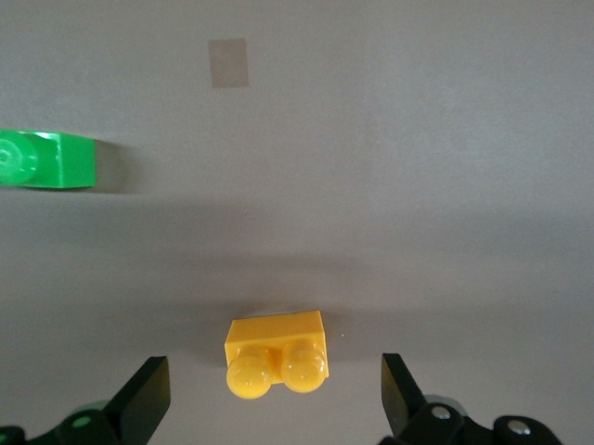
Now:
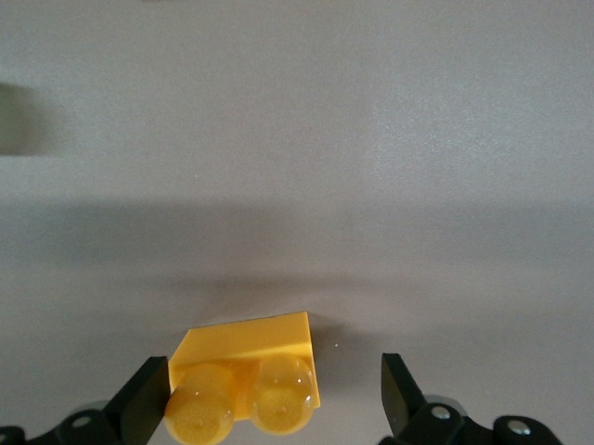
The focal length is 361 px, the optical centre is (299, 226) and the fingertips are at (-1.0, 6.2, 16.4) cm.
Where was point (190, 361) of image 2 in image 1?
[238, 340]
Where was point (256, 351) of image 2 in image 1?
[284, 336]
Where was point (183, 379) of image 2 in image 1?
[235, 354]
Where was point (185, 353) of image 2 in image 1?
[234, 335]
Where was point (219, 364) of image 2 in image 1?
[259, 345]
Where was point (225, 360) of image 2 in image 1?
[262, 341]
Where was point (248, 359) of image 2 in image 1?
[279, 341]
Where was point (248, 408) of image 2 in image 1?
[281, 374]
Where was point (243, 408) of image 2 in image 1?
[278, 374]
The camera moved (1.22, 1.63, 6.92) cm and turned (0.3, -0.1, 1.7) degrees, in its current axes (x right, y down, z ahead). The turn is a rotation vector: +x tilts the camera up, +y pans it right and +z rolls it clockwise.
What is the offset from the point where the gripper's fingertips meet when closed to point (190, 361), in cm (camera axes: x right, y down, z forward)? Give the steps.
Same point in image 1: (238, 340)
Lens distortion: small
Without the rotation = (238, 340) rotated by (-0.3, 0.1, -1.7) degrees = (242, 344)
Disparity in x = 242 - 190 = 52 px
Pixels from centre = 242 - 299 = -57 px
Depth = (focal length * move right - pixels from centre * move ahead) / disparity = (361 * 1.22 - (-57) * 6.92) / 52 = (440.42 - (-394.44)) / 52 = 834.86 / 52 = 16.1 cm
Right of the camera = (x - centre x) * depth / focal length = (190 - 299) * 16.1 / 361 = -4.9 cm
Down from the camera = (y - centre y) * depth / focal length = (361 - 226) * 16.1 / 361 = 6.0 cm
From the fingertips = (right, down, depth) - fingertips = (-4.9, 6.0, 16.1) - (-1.0, 6.2, 16.4) = (-3.9, -0.2, -0.3) cm
Between the fingers? maybe
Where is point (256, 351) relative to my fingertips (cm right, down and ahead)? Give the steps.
Same point in image 1: (284, 336)
Lens distortion: small
Without the rotation = (284, 336) rotated by (-0.3, 0.1, -1.7) degrees = (288, 338)
Disparity in x = 288 - 256 = 32 px
Pixels from centre = 288 - 299 = -11 px
Depth = (focal length * move right - pixels from centre * move ahead) / disparity = (361 * 1.22 - (-11) * 6.92) / 32 = (440.42 - (-76.12)) / 32 = 516.54 / 32 = 16.1 cm
Right of the camera = (x - centre x) * depth / focal length = (256 - 299) * 16.1 / 361 = -1.9 cm
Down from the camera = (y - centre y) * depth / focal length = (351 - 226) * 16.1 / 361 = 5.6 cm
From the fingertips = (right, down, depth) - fingertips = (-1.9, 5.6, 16.1) - (-1.0, 6.2, 16.4) = (-0.9, -0.6, -0.3) cm
Between the fingers? yes
